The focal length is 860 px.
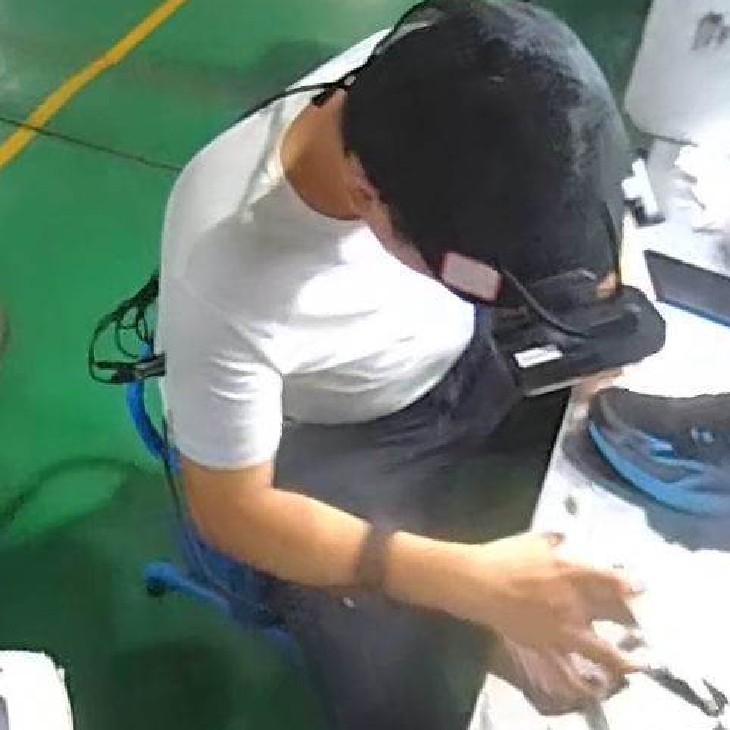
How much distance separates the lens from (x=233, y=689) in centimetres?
149.1

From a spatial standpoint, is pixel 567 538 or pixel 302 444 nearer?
pixel 567 538

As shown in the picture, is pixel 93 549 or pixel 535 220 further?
pixel 93 549

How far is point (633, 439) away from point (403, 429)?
10.81 inches

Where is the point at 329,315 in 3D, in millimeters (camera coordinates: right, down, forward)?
(-37, -51, 811)

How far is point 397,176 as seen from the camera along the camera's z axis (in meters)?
0.613

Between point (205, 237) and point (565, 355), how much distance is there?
0.988 feet

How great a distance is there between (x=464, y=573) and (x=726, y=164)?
77.6 cm

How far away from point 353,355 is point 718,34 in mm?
690

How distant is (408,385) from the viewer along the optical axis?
1002 millimetres

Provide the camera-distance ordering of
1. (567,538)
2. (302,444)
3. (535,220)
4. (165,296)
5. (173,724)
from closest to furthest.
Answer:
(535,220) < (165,296) < (567,538) < (302,444) < (173,724)

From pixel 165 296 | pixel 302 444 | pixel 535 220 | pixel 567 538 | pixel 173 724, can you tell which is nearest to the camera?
pixel 535 220

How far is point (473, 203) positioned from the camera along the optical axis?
0.599 metres

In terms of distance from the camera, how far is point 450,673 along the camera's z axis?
1438mm

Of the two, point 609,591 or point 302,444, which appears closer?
point 609,591

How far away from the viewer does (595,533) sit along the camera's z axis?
2.851 ft

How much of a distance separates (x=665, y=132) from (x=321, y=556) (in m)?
0.821

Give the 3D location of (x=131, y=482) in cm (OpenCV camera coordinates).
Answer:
(-47.0, 21.9, 172.7)

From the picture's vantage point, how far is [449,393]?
3.526ft

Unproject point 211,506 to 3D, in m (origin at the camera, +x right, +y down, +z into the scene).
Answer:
(-0.148, 0.123, 0.831)

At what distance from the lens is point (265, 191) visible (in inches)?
28.10

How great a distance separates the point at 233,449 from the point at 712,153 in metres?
0.845

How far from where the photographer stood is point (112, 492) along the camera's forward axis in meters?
1.721
